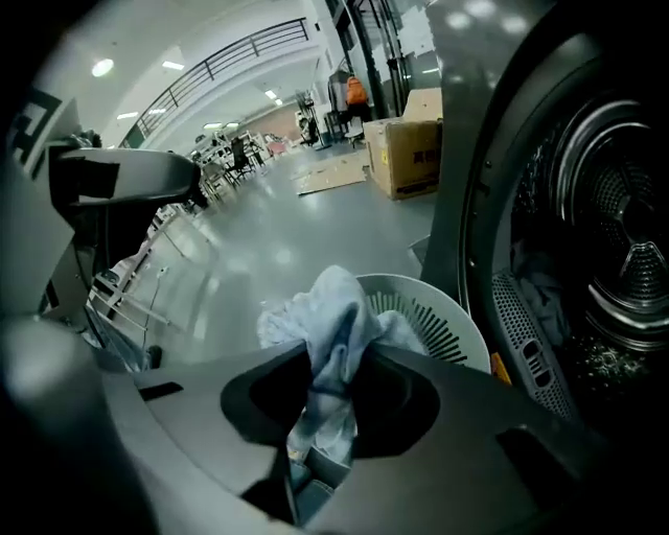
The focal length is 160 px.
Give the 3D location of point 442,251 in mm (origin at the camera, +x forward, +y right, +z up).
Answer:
(266, 205, 25)

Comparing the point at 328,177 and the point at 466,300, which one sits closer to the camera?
the point at 466,300

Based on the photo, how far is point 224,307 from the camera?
2.484 feet

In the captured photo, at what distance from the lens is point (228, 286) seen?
0.86 m

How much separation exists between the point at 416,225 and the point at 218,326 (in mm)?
1169

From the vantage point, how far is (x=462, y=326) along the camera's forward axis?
223mm

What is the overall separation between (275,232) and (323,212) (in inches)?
14.82

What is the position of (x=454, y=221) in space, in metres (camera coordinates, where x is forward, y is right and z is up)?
(0.209, 0.187, 0.068)

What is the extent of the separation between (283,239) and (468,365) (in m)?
1.04

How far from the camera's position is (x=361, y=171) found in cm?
143.3

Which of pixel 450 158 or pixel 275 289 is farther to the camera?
pixel 275 289

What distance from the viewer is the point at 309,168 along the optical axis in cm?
200.9

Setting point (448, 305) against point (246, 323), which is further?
point (246, 323)

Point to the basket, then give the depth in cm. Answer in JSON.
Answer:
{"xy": [445, 318], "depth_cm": 26.5}

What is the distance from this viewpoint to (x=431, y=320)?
31.5cm

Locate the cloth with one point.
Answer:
(335, 303)

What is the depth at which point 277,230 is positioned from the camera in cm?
110.6

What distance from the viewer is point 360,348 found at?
3.34 inches

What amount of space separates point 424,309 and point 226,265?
1207 mm
